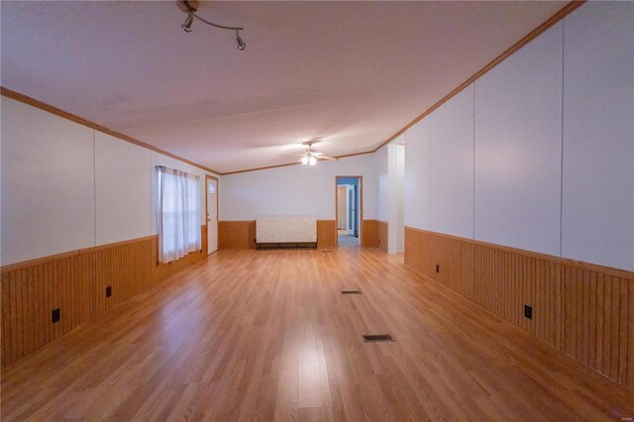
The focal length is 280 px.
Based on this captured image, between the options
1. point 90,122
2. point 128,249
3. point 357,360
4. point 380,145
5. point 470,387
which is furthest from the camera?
point 380,145

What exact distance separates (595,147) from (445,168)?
2.14 metres

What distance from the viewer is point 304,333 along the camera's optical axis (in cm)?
267

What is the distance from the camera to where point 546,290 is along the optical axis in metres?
2.39

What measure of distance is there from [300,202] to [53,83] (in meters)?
6.63

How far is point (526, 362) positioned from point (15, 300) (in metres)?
4.10

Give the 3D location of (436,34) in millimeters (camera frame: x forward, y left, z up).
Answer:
(2311, -1001, 1482)

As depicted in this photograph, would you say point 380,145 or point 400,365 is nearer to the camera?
point 400,365

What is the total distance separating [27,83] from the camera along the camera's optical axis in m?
2.10

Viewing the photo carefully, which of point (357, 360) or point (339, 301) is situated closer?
point (357, 360)

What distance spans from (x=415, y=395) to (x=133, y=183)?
4.19m

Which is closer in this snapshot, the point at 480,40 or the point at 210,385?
the point at 210,385

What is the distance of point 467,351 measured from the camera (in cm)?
232

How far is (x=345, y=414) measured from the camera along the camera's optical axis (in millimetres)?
1615

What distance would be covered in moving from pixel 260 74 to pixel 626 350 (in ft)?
11.1

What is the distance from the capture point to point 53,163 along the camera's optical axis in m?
2.61

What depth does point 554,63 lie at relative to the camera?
2.28 m

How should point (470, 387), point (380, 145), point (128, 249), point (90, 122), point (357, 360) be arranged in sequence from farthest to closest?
point (380, 145)
point (128, 249)
point (90, 122)
point (357, 360)
point (470, 387)

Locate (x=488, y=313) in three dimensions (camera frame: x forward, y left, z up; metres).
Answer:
(3.11, -1.94, -1.16)

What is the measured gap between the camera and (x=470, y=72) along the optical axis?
322cm

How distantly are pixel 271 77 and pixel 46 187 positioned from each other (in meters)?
2.31

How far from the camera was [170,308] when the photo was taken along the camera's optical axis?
3.39 metres

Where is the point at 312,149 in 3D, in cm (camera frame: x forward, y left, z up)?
(652, 11, 147)
